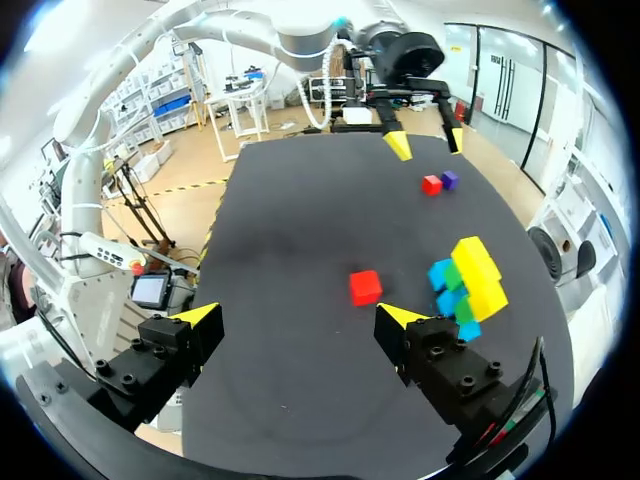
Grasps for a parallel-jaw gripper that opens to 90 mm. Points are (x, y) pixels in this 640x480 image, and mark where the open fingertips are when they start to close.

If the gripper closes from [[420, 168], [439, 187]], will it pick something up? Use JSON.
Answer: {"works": false, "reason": "finger_hits_object"}

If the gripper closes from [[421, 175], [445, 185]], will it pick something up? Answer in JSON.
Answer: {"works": false, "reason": "misses"}

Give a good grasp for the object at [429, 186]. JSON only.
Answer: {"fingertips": [[418, 182], [443, 193]]}

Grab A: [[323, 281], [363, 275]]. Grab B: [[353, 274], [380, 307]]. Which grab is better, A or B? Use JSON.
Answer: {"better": "B", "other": "finger_hits_object"}

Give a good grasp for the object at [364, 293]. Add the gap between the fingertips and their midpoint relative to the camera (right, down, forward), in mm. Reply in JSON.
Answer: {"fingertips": [[341, 295], [382, 288]], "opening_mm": 53, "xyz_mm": [69, 73, 248]}

